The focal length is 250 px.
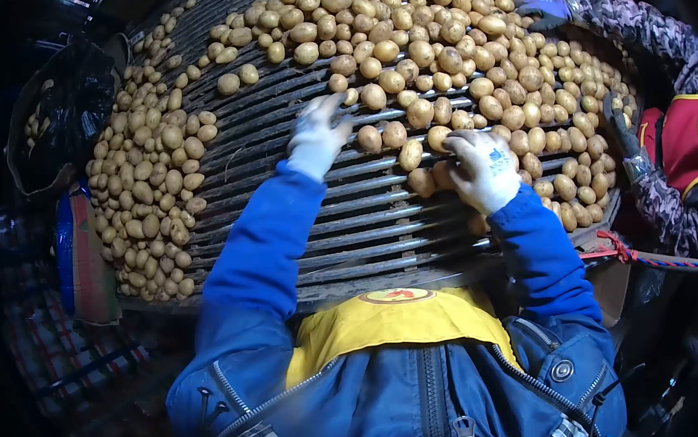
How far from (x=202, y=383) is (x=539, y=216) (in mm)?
388

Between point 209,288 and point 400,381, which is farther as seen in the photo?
point 209,288

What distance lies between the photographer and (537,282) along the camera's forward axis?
243 mm

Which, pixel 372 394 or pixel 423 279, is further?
pixel 423 279

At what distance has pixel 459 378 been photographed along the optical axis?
5.25 inches

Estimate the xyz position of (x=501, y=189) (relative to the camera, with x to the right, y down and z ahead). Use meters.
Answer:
(0.191, -0.035, 0.272)

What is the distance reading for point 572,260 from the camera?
22.7cm

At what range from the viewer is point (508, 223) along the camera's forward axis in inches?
10.42

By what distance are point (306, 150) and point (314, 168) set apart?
1.17 inches

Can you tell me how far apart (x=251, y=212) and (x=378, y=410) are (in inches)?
10.79

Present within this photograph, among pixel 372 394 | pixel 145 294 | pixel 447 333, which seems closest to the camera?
pixel 372 394

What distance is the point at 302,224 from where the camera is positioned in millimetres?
339

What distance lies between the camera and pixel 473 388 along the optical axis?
124 mm

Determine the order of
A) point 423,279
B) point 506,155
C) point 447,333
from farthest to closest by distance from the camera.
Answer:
point 423,279 > point 506,155 > point 447,333

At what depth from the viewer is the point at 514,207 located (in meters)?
0.26

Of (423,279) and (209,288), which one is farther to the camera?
(423,279)

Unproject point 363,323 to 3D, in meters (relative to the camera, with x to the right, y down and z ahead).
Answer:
(0.012, 0.087, 0.196)

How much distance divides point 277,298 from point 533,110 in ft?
1.82

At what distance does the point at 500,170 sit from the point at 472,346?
219mm

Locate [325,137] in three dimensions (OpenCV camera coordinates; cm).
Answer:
(-3.4, -11.5, 34.4)

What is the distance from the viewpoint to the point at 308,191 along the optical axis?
0.34 metres

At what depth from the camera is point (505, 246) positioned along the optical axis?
28.7 centimetres

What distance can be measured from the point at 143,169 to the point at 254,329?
53.9cm
